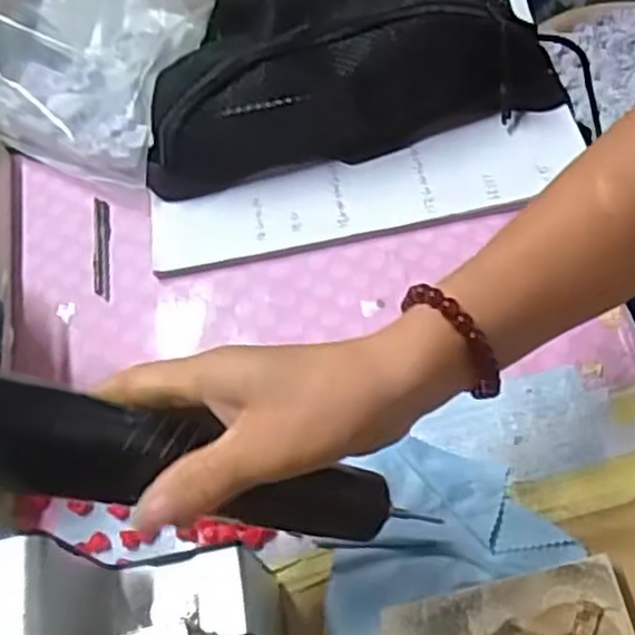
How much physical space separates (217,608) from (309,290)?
0.762ft

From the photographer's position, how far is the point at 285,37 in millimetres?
516

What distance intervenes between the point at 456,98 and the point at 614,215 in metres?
0.234

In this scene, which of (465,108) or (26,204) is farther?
(26,204)

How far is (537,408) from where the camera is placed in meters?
0.431

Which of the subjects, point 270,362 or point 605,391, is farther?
point 605,391

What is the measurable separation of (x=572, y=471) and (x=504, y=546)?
2.33 inches

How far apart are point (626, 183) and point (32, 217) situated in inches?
16.94

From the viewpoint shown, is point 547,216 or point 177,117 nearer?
point 547,216

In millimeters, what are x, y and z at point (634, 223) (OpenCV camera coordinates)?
(136, -41, 318)

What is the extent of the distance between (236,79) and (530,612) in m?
0.361

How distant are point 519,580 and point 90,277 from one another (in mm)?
348

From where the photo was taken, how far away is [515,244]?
0.319 meters

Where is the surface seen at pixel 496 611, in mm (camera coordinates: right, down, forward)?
(86, 141, 357)

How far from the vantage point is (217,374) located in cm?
30.0

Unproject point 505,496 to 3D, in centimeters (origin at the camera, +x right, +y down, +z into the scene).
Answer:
(10.1, 9.6, 40.4)

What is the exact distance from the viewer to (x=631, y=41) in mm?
983

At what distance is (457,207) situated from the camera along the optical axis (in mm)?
511

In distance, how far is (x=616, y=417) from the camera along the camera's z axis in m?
0.417

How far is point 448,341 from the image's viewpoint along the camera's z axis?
30.4 centimetres

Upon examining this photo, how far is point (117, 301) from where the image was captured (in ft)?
1.767

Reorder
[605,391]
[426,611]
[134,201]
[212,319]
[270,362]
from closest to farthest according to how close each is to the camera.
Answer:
[270,362] < [426,611] < [605,391] < [212,319] < [134,201]

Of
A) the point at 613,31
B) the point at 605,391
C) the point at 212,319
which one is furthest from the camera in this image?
the point at 613,31
